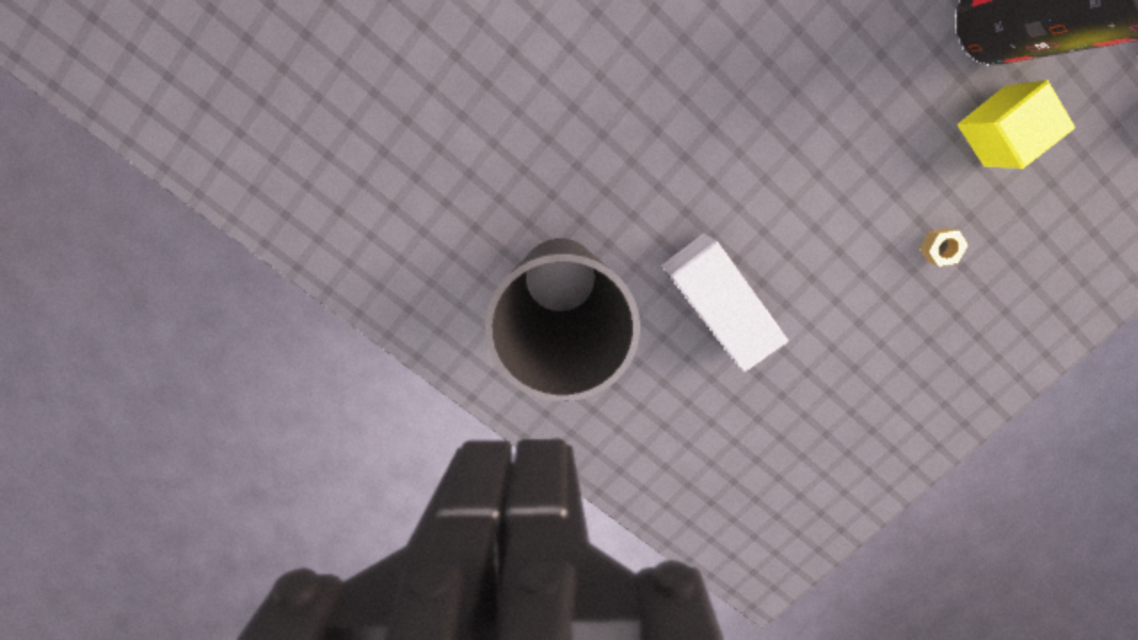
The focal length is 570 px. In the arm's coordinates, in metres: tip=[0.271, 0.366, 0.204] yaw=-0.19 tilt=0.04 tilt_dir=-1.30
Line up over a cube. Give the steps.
Cube: at (1016, 125)
Going straight down, the gripper lands at: (542, 253)
Error right in the image ≈ 0.247 m
Error up in the image ≈ 0.065 m
Image right, in the arm's axes = (cos(yaw), sin(yaw)) = (cos(-0.19), sin(-0.19)) = (0.982, -0.189)
Image up, in the arm's axes = (-sin(yaw), cos(yaw)) = (0.189, 0.982)
Move = error right · image right + error up · image up = 0.247 · (0.982, -0.189) + 0.065 · (0.189, 0.982) = (0.255, 0.017) m
Goal = tip + move = (0.271, 0.366) + (0.255, 0.017) = (0.526, 0.383) m
Distance to move = √(0.255² + 0.017²) = 0.256 m
Lined up already (within 0.02 m)? 0.256 ≥ 0.02, so no
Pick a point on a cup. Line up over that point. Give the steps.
Cup: at (562, 324)
Going straight down, the gripper lands at: (542, 253)
Error right in the image ≈ 0.010 m
Error up in the image ≈ -0.038 m
Image right, in the arm's axes = (cos(yaw), sin(yaw)) = (cos(-0.19), sin(-0.19)) = (0.982, -0.189)
Image up, in the arm's axes = (-sin(yaw), cos(yaw)) = (0.189, 0.982)
Move = error right · image right + error up · image up = 0.010 · (0.982, -0.189) + (-0.038) · (0.189, 0.982) = (0.003, -0.039) m
Goal = tip + move = (0.271, 0.366) + (0.003, -0.039) = (0.274, 0.327) m
Distance to move = √(0.003² + (-0.039)²) = 0.039 m
Lined up already (within 0.02 m)? 0.039 ≥ 0.02, so no
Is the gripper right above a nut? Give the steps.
Nut: at (952, 249)
Going straight down, the gripper lands at: (542, 253)
Error right in the image ≈ 0.243 m
Error up in the image ≈ -0.005 m
Image right, in the arm's axes = (cos(yaw), sin(yaw)) = (cos(-0.19), sin(-0.19)) = (0.982, -0.189)
Image up, in the arm's axes = (-sin(yaw), cos(yaw)) = (0.189, 0.982)
Move = error right · image right + error up · image up = 0.243 · (0.982, -0.189) + (-0.005) · (0.189, 0.982) = (0.238, -0.051) m
Goal = tip + move = (0.271, 0.366) + (0.238, -0.051) = (0.509, 0.315) m
Distance to move = √(0.238² + (-0.051)²) = 0.243 m
Lined up (within 0.02 m)? 0.243 ≥ 0.02, so no
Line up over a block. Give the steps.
Block: at (724, 301)
Going straight down, the gripper lands at: (542, 253)
Error right in the image ≈ 0.102 m
Error up in the image ≈ -0.025 m
Image right, in the arm's axes = (cos(yaw), sin(yaw)) = (cos(-0.19), sin(-0.19)) = (0.982, -0.189)
Image up, in the arm's axes = (-sin(yaw), cos(yaw)) = (0.189, 0.982)
Move = error right · image right + error up · image up = 0.102 · (0.982, -0.189) + (-0.025) · (0.189, 0.982) = (0.095, -0.044) m
Goal = tip + move = (0.271, 0.366) + (0.095, -0.044) = (0.366, 0.322) m
Distance to move = √(0.095² + (-0.044)²) = 0.105 m
Lined up already (within 0.02 m)? 0.105 ≥ 0.02, so no
